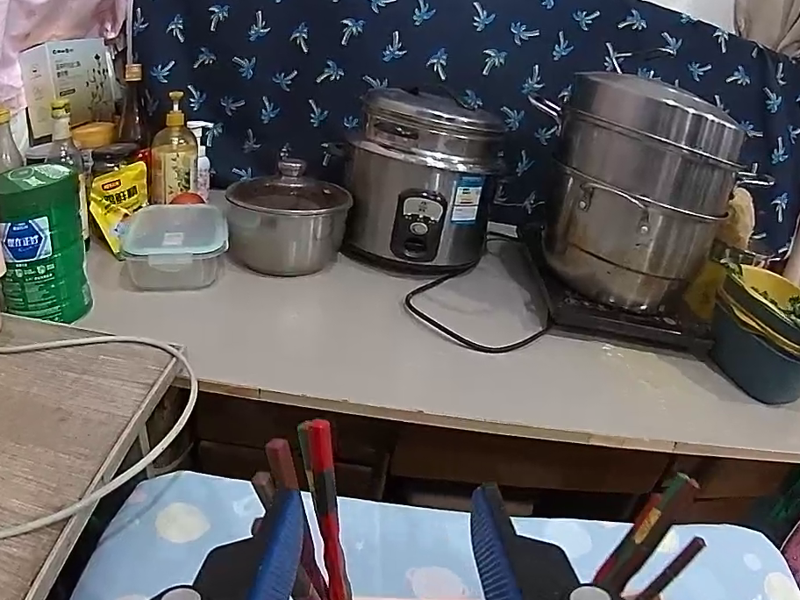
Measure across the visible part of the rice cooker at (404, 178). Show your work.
True span: about 22.9 cm
Edges: (345, 170), (495, 192)
Apparent span = sqrt((495 - 345)^2 + (192 - 170)^2) = 152 px
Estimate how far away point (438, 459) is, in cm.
71.3
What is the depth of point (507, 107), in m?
0.923
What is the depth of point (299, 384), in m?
0.566
